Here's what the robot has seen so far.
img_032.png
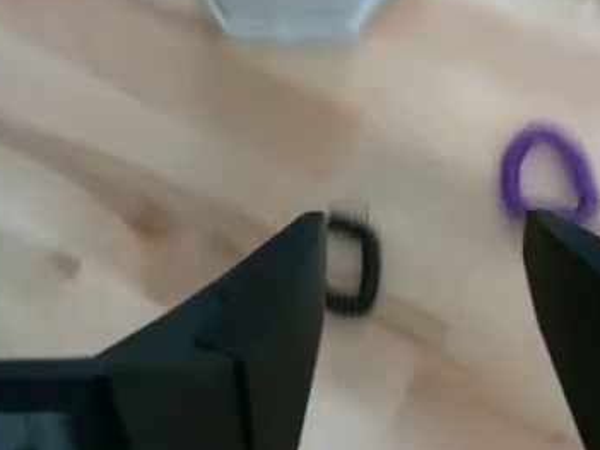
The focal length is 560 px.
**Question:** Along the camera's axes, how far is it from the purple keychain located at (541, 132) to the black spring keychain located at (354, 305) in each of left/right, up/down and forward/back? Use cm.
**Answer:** Left 9.5 cm, down 8.3 cm, back 2.2 cm.

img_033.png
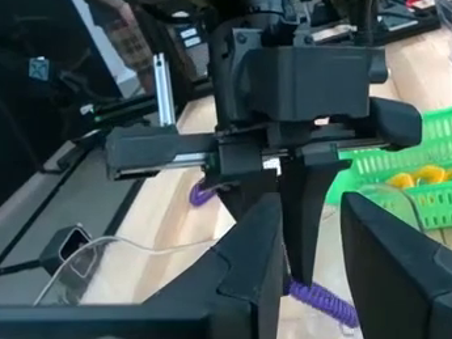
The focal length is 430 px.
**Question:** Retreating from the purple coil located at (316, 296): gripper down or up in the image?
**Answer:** Up.

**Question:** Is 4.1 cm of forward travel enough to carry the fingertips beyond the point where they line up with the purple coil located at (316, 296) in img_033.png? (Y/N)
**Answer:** N.

